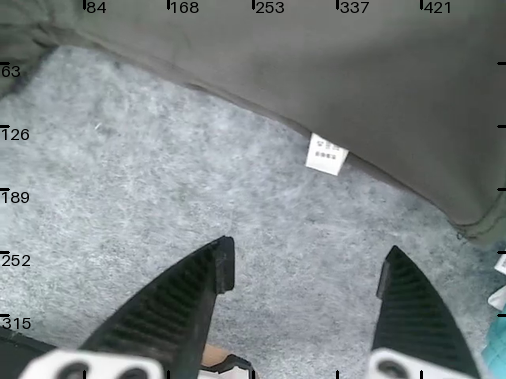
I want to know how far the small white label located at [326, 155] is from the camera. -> 15.2 cm.
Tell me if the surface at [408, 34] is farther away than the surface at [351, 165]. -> No.
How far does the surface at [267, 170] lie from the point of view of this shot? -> 16.9 cm.
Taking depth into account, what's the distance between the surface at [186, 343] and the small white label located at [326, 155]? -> 9.6 cm.
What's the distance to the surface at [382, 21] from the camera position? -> 13.5 cm.
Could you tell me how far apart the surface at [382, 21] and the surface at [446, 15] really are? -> 2.3 cm.
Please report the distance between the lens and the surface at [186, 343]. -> 8.6 cm.
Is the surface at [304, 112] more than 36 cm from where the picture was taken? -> No.
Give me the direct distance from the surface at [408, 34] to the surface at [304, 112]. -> 4.7 cm.
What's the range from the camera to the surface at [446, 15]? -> 13.2 cm.
